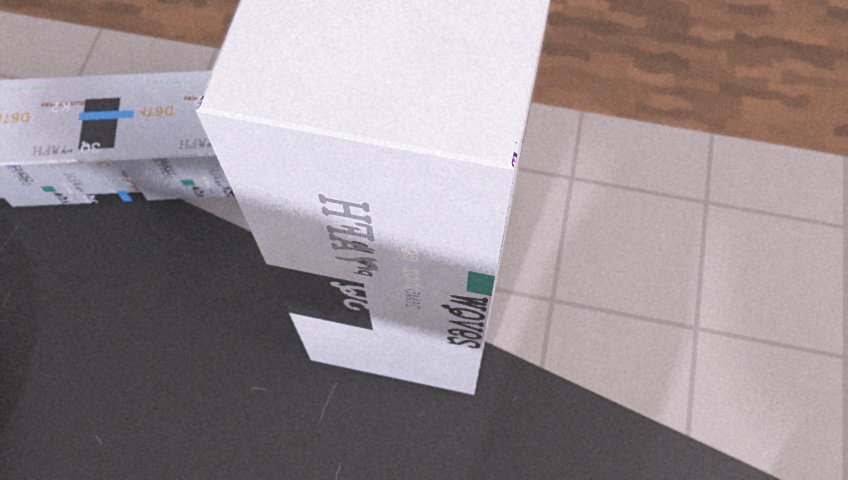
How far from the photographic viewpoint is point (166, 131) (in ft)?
1.056

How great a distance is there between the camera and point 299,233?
208 millimetres

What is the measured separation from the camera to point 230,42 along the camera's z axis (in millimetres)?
170

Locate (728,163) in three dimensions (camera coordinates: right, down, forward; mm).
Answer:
(131, -33, 354)

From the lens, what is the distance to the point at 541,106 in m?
0.367

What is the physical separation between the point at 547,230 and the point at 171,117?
15.8 cm

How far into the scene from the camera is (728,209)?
344mm

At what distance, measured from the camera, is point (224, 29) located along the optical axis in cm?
151.8

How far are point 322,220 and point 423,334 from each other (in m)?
0.075

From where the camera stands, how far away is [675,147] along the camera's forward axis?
35.7 centimetres

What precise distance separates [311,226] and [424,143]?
54mm

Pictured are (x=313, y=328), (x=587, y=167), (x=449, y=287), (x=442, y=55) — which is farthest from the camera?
(x=587, y=167)

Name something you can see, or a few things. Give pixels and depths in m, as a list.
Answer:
- box (379, 167): 0.168 m

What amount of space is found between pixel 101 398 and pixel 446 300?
16.0 centimetres

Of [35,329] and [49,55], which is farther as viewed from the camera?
[49,55]

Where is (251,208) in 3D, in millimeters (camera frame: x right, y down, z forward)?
(-42, -8, 200)

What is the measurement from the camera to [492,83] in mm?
165

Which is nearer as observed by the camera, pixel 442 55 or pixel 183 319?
pixel 442 55
